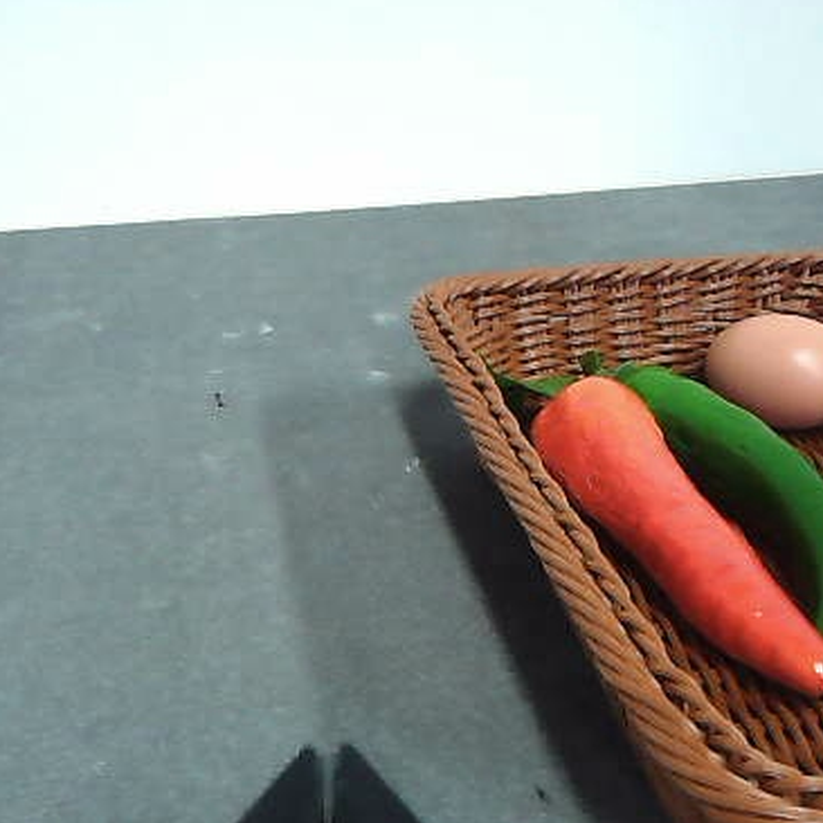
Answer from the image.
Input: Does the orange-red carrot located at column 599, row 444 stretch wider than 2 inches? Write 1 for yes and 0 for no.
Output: 0
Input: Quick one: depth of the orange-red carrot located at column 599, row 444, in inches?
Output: 13.3 inches
